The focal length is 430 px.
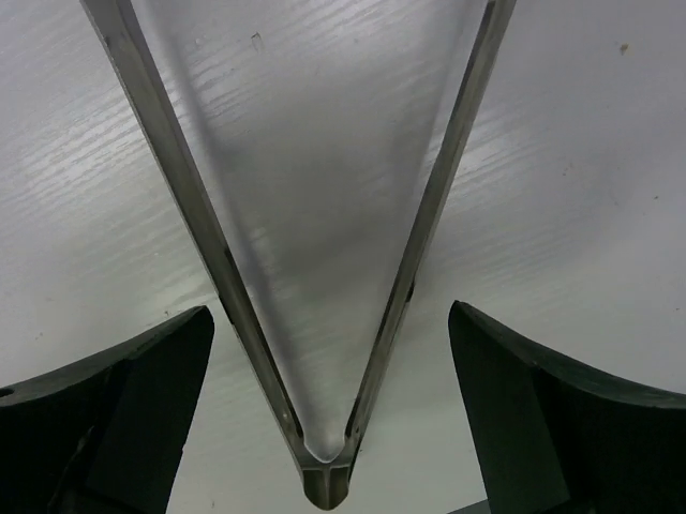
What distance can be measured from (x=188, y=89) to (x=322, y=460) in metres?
0.170

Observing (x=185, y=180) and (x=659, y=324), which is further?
(x=659, y=324)

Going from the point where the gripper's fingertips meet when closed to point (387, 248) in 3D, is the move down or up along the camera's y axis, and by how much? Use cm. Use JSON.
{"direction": "up", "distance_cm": 2.3}

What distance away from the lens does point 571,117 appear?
5.64 inches

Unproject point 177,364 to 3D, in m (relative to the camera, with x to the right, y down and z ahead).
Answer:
(-0.047, 0.029, 0.119)

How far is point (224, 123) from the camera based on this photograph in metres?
0.138

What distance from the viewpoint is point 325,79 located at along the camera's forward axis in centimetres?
13.4

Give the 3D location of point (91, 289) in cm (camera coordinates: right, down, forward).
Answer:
(-9.6, 1.1, 15.9)

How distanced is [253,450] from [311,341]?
66mm

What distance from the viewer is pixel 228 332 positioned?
0.170 meters

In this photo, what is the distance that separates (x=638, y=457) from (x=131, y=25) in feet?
0.516

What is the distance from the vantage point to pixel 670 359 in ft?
0.619

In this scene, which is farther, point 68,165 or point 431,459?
point 431,459

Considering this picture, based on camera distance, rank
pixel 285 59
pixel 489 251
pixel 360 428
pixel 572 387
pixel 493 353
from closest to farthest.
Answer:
pixel 572 387 → pixel 493 353 → pixel 285 59 → pixel 489 251 → pixel 360 428

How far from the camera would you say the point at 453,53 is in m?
0.133

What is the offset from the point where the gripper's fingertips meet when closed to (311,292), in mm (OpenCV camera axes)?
(-8, -6, 16)

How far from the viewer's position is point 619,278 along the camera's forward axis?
17.0cm

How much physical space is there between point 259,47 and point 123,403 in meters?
0.106

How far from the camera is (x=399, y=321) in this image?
0.173m

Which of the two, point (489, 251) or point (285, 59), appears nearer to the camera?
point (285, 59)

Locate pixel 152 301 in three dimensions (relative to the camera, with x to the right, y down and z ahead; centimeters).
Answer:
(-7.4, 1.6, 16.3)

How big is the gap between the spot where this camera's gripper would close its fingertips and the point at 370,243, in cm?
3.1

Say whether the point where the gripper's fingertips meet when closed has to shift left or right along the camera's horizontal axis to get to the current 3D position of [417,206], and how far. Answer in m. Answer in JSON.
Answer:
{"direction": "right", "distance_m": 0.031}

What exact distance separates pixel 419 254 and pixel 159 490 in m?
0.111

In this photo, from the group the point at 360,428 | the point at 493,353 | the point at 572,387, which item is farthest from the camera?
the point at 360,428

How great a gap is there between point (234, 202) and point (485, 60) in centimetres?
9.6

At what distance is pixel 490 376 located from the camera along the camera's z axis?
11.1cm
